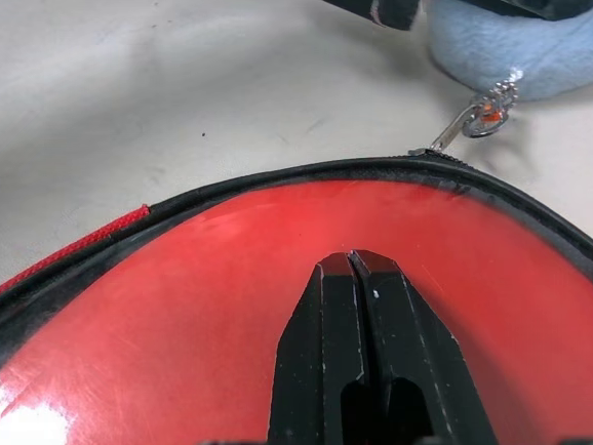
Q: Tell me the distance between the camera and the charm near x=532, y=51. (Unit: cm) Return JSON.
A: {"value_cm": 14.0}
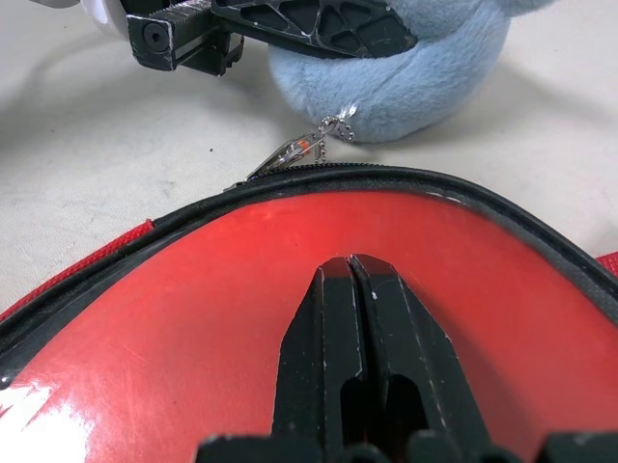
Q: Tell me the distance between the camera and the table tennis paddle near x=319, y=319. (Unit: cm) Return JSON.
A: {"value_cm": 7.2}
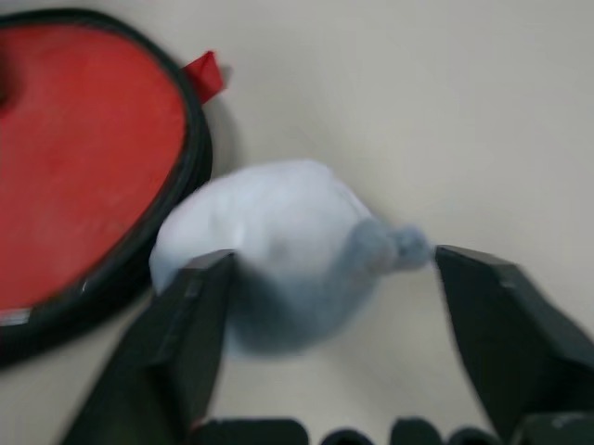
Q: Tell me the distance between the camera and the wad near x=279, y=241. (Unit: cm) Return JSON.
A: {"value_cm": 10.2}
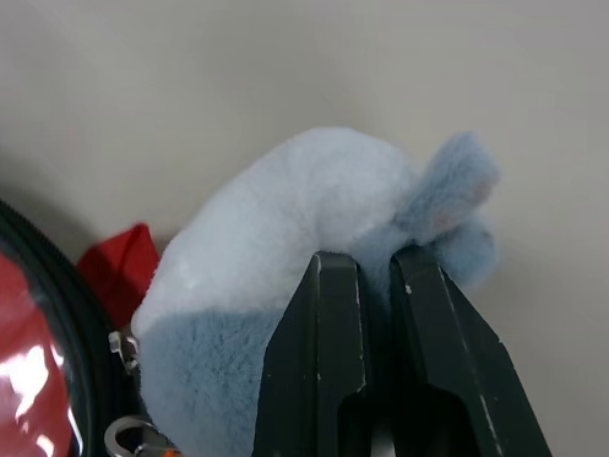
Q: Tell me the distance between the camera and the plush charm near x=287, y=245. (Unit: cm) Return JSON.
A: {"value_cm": 9.9}
